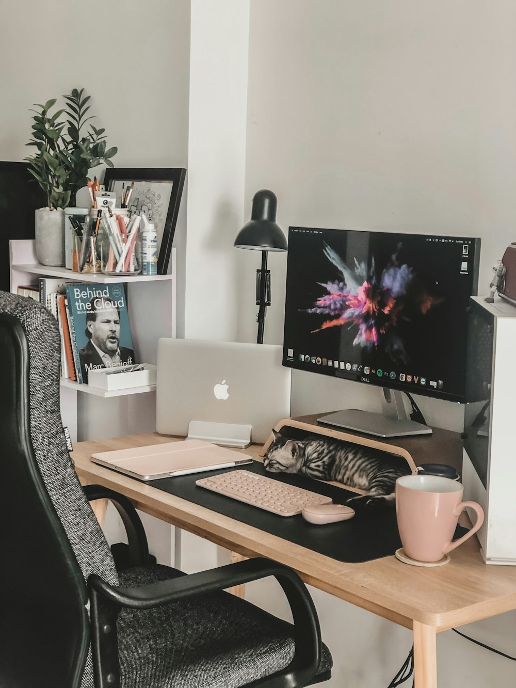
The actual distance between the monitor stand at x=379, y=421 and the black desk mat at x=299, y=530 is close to 0.5 metres.
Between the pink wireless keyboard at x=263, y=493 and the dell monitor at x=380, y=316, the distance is 0.5 metres.
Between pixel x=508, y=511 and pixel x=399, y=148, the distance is 1.1 metres.
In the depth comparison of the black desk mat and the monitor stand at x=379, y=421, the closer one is the black desk mat.
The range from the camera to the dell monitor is 2.8 metres.
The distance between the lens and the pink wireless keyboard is 2.6 metres.
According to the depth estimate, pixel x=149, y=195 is 3.3 metres from the camera.
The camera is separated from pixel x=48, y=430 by 2.1 metres.
